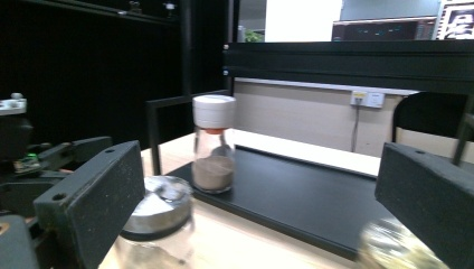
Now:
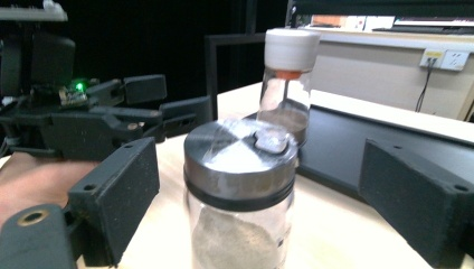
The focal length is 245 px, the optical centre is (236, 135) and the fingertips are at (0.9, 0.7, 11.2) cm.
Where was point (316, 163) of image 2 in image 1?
[241, 199]
